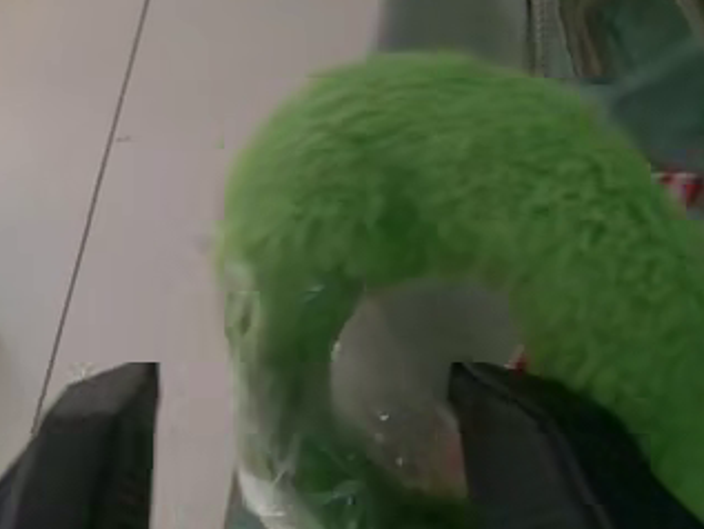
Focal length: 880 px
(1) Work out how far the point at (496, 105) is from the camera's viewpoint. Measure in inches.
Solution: 3.8 inches
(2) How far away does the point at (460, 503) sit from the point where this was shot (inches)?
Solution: 4.2 inches
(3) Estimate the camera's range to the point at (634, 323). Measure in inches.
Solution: 3.6 inches
